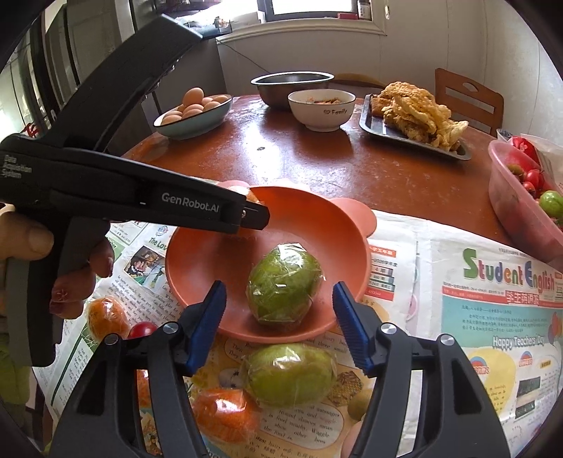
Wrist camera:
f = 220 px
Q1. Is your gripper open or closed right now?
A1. My gripper is open, with a gap between its two black fingers.

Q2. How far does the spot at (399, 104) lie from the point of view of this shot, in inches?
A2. About 11.4in.

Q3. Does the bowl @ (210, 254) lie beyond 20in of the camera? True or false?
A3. False.

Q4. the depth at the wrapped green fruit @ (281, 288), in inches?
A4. About 4.6in.

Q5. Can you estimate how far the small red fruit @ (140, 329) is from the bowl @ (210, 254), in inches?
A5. About 3.5in.

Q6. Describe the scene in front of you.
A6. A brown table is partly covered with printed paper, on which an orange-red bowl holds a green item that looks wrapped in clear plastic. More shiny green, orange and red produce lies around the bowl, and black gripper fingers reach in from the bottom. Farther back are a bowl of brown eggs, other bowls, a tray with a golden-brown item and some wooden chairs.

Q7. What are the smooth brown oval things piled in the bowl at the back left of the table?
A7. They look like brown eggs.

